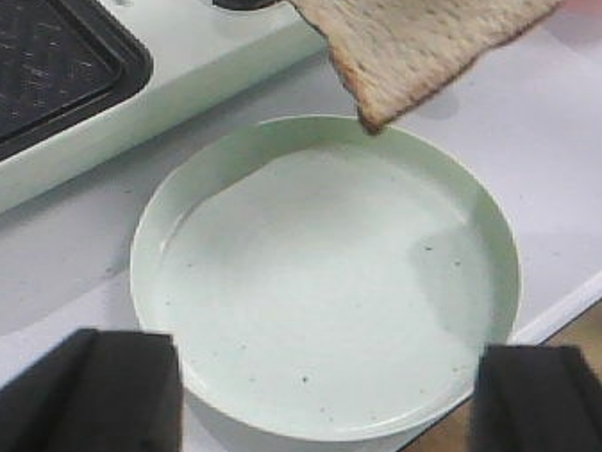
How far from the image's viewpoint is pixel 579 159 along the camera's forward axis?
48.5 centimetres

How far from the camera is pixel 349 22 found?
32.3cm

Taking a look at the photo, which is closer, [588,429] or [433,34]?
[588,429]

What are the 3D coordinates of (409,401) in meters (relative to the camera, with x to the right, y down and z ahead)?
(0.048, 0.077, 0.386)

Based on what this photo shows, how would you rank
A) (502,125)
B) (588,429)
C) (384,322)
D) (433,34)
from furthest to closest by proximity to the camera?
1. (502,125)
2. (384,322)
3. (433,34)
4. (588,429)

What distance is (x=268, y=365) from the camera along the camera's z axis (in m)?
0.395

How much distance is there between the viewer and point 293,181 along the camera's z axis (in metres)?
0.460

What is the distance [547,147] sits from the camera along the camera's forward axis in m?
0.491

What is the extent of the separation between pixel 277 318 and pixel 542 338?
127 millimetres

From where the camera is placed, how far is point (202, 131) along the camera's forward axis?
1.593 ft

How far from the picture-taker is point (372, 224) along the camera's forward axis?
1.463 ft

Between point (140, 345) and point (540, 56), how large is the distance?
47.4 cm

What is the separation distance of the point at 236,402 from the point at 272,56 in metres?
0.188

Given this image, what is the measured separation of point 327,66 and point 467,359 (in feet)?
0.683

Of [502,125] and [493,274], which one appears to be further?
[502,125]

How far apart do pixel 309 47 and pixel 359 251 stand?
0.127 metres

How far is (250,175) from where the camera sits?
0.460 metres

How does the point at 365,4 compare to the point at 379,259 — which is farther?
the point at 379,259

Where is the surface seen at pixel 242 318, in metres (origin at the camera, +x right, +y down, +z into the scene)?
(-0.027, 0.043, 0.410)

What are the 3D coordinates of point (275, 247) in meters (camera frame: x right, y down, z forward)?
(-0.012, 0.011, 0.435)

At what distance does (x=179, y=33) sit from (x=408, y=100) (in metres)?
0.174

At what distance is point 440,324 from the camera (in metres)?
0.411

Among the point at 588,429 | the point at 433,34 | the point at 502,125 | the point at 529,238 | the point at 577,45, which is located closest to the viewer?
the point at 588,429
